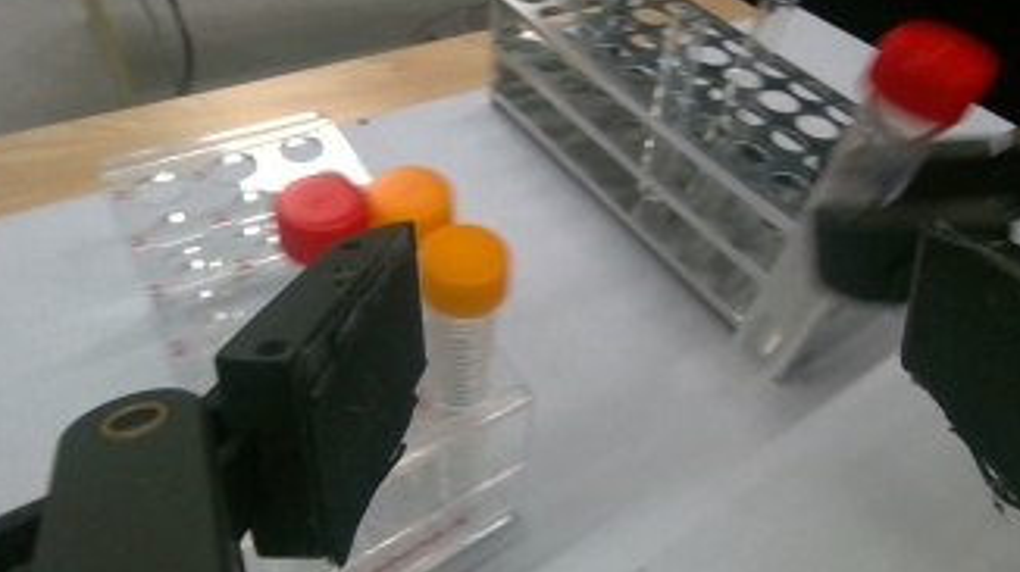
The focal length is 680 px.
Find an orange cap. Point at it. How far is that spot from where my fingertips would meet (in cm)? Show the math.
Where the fingertips would meet: at (654, 265), depth ≈ 11.2 cm
Orange cap: at (464, 254), depth ≈ 15.2 cm
Forward = object depth − fingertip depth = 15.2 − 11.2 = 4.0 cm
Right of the fingertips ≈ -3.9 cm
Down from the fingertips ≈ -0.2 cm
Total distance = √(forward² + right² + down²) = √(4.0² + (-3.9)² + (-0.2)²) = 5.6 cm
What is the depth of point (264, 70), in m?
1.669
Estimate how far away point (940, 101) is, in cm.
12.8
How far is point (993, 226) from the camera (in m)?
0.117
